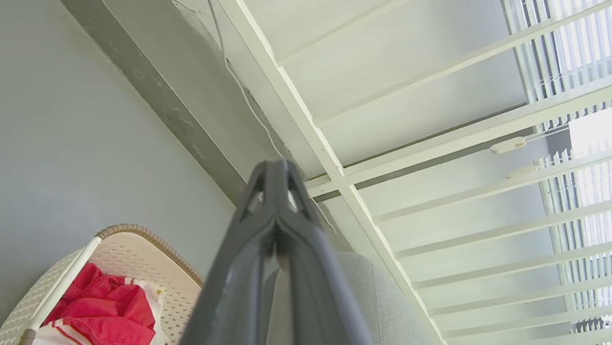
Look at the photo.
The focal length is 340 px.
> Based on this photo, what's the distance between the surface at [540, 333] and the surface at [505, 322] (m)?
Best guess: 0.16 m.
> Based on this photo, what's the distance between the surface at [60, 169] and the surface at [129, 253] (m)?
Best guess: 0.18 m.
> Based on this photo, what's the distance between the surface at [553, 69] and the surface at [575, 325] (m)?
Best guess: 1.05 m.
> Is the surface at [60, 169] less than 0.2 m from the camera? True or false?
false
